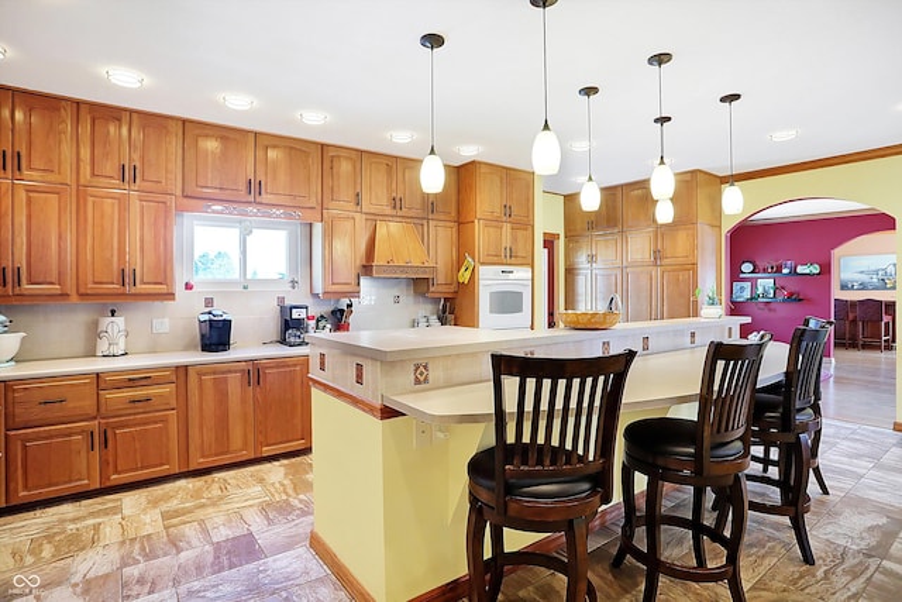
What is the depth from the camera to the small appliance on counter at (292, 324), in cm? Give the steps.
Opposite edges: (293, 304), (293, 345)
True size across the view ≈ 34.8 cm
Apparent size = 345 - 304 = 41 px
Focal length ≈ 500 px
Depth = focal length × true size / apparent size = 500 × 34.8 / 41 = 424.4 cm
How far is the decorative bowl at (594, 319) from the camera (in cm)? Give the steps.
Opposite edges: (561, 319), (619, 320)
True size across the view ≈ 32.1 cm
Apparent size = √((619 - 561)² + (320 - 319)²) = 58 px
Depth = focal length × true size / apparent size = 500 × 32.1 / 58 = 276.7 cm
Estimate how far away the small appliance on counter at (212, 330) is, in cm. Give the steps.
Opposite edges: (214, 308), (214, 352)
True size across the view ≈ 33.0 cm
Apparent size = 352 - 308 = 44 px
Depth = focal length × true size / apparent size = 500 × 33.0 / 44 = 375.0 cm
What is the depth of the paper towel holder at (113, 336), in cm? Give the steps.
Opposite edges: (111, 315), (111, 356)
True size across the view ≈ 28.7 cm
Apparent size = 356 - 315 = 41 px
Depth = focal length × true size / apparent size = 500 × 28.7 / 41 = 350.0 cm
